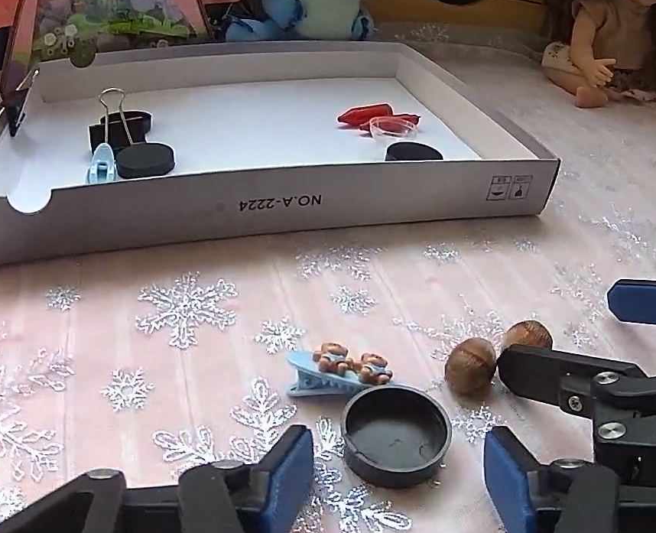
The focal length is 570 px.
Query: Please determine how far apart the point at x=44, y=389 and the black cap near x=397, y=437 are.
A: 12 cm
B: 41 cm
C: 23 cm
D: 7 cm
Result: A
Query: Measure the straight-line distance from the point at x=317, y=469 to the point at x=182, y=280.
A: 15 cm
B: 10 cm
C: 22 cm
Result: B
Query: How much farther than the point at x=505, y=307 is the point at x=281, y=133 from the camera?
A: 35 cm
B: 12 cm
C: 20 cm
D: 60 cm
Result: B
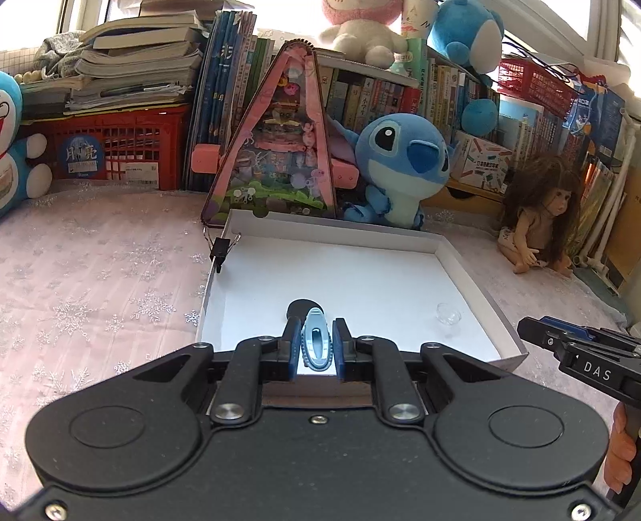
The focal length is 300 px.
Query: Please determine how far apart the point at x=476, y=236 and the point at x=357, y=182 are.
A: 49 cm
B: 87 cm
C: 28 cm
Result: C
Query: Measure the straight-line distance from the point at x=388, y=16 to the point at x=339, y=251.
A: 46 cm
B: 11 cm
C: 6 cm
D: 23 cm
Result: A
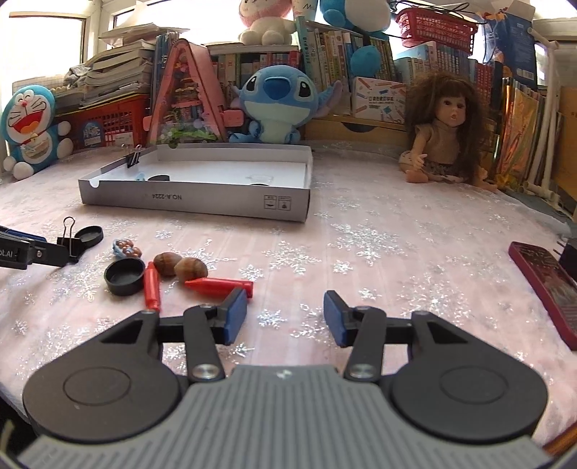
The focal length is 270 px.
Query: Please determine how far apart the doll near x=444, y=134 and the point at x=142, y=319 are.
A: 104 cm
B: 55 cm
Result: B
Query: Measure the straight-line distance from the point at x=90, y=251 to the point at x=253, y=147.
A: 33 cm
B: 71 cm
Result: A
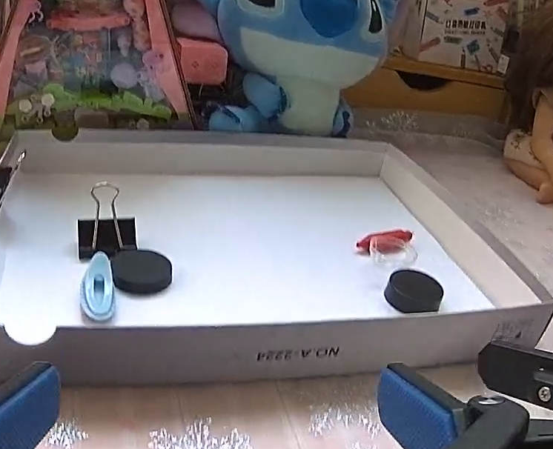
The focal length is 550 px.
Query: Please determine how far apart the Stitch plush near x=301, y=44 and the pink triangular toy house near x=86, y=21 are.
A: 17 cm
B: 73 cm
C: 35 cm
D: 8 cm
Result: A
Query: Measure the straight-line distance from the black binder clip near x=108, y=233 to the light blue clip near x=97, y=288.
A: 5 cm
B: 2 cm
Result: A
